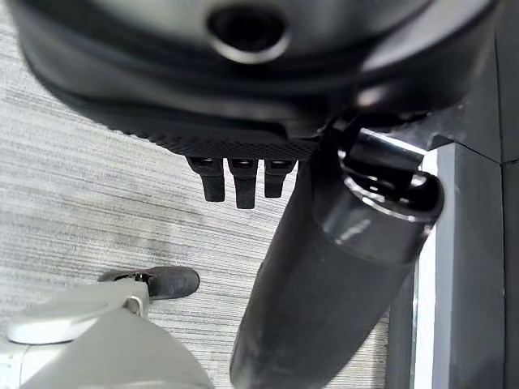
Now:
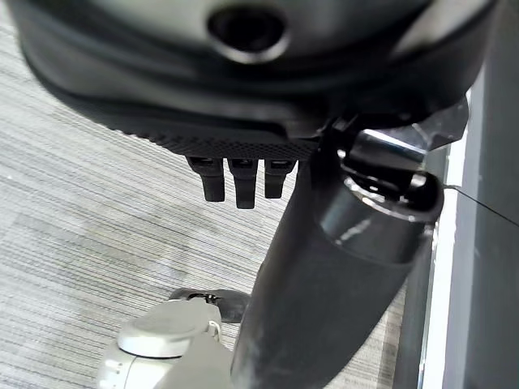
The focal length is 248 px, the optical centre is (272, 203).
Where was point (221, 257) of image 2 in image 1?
[220, 226]
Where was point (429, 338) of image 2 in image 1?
[420, 271]
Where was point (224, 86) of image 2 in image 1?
on the gripper
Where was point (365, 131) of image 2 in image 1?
on the gripper
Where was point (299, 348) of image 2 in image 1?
on the gripper
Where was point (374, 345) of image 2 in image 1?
hidden
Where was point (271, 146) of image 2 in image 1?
on the gripper
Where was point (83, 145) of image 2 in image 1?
[50, 129]
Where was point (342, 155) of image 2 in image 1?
on the gripper
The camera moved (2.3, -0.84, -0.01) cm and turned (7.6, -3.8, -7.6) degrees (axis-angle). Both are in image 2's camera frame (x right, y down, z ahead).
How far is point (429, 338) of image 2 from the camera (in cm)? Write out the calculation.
Same point in image 1: (420, 271)
Lens distortion: small
With the camera's turn undone = (420, 271) rotated by (-7.6, 3.8, 7.6) degrees = (438, 334)
Shift in x = 438 - 429 = 9 px, too small to triangulate
Depth by eye ≈ 58.2 cm
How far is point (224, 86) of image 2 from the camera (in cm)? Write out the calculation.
Same point in image 1: it moves with the camera, so can't triangulate
Depth by eye ≈ 5.1 cm
